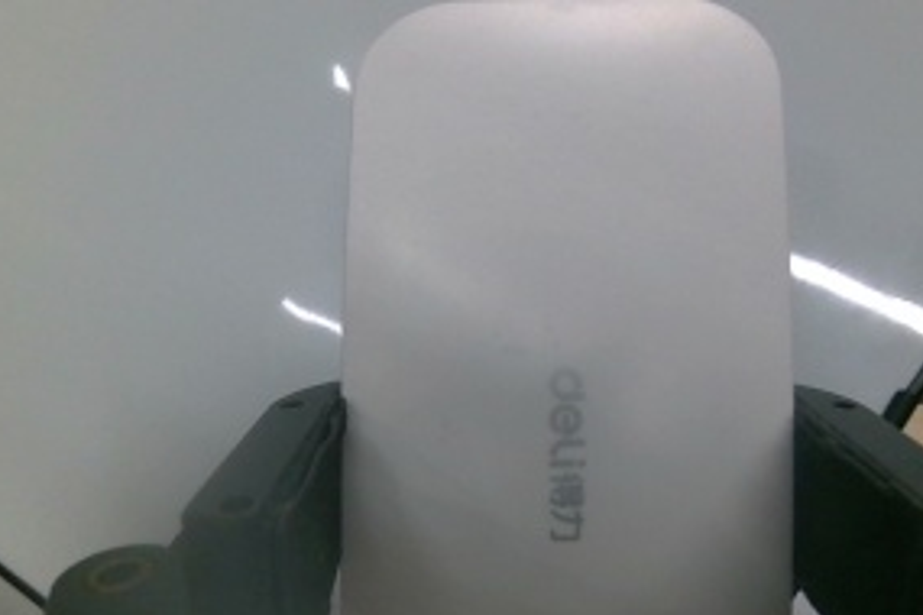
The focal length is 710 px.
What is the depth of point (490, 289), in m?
0.09
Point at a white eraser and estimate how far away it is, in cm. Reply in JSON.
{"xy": [568, 315], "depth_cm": 9.0}
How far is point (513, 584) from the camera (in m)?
0.09
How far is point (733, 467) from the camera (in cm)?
8.9
